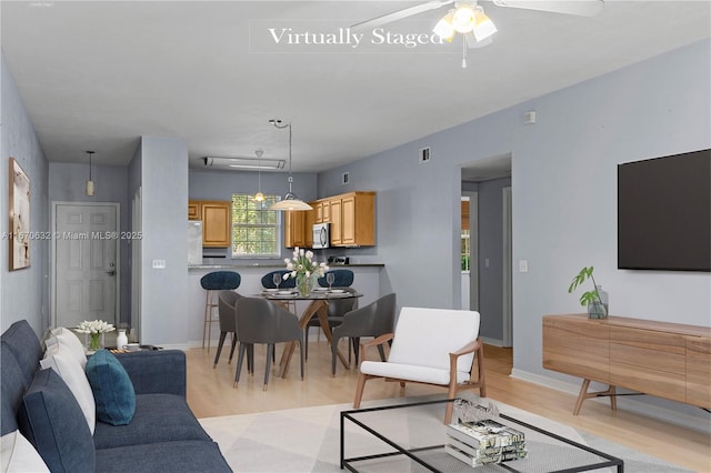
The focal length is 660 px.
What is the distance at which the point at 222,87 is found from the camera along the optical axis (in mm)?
5656

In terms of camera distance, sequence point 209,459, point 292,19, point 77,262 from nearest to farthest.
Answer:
point 209,459, point 292,19, point 77,262

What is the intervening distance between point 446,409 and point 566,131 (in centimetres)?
273

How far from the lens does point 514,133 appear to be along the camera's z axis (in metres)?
6.38

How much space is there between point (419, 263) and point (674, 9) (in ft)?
15.4

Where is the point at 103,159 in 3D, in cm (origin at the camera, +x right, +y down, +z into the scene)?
(-380, -117, 998)

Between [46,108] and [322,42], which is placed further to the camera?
[46,108]

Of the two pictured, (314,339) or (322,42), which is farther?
(314,339)

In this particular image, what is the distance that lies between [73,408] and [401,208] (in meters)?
6.67

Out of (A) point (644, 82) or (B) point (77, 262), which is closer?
(A) point (644, 82)

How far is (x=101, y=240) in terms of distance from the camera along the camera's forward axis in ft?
35.7

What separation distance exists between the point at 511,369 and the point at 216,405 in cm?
309

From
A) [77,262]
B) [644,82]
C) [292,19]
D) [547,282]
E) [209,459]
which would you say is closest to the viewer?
[209,459]

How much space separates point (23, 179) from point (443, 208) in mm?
4365

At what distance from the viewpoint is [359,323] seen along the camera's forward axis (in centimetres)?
632

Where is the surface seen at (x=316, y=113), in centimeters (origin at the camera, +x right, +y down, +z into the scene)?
(-40, -126, 676)

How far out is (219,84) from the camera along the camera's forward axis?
18.3 feet

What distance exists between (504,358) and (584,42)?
4003 millimetres

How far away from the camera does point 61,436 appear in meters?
2.14

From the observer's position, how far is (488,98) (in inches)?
239

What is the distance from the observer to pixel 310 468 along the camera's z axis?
11.8ft

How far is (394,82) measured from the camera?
18.2 ft

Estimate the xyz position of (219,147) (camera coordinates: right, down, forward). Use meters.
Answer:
(-1.83, -1.20, 8.89)
